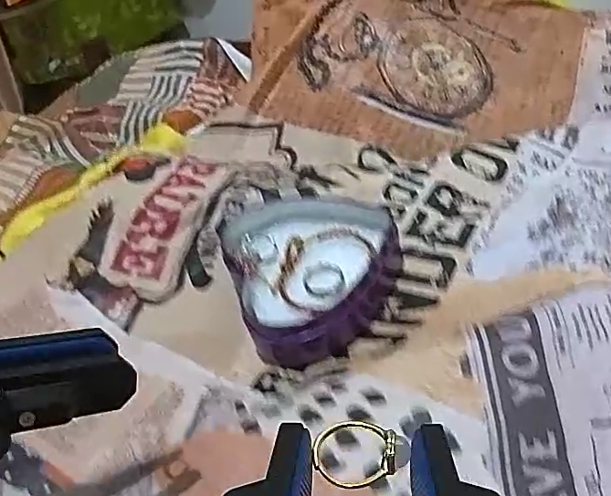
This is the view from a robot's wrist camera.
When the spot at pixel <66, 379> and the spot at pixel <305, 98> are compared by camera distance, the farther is the spot at pixel <305, 98>.
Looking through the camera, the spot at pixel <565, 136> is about 39 cm away.
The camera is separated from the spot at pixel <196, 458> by 21 cm.
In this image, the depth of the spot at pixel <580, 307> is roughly 23 cm.
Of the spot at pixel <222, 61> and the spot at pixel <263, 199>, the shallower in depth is the spot at pixel <263, 199>.
